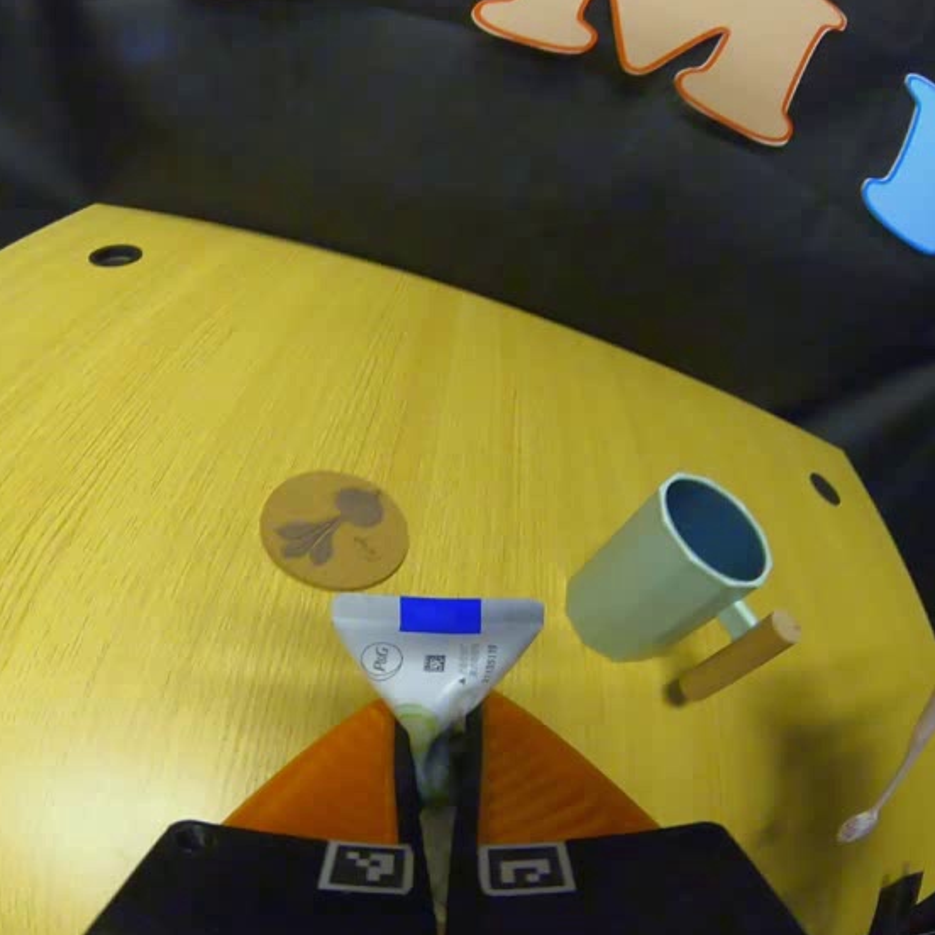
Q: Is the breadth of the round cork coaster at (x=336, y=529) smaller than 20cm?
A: Yes
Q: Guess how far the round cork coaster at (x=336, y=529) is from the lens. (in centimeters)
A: Looks like 28.5cm.
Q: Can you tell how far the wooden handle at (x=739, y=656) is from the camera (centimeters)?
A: 22.4cm.
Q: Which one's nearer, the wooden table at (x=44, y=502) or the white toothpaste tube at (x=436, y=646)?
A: That's the white toothpaste tube.
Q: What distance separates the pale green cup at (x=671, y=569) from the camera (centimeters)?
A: The pale green cup at (x=671, y=569) sits about 22.7cm away.
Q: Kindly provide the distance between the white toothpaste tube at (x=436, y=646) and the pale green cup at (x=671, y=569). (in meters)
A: Around 0.144m, point to point.
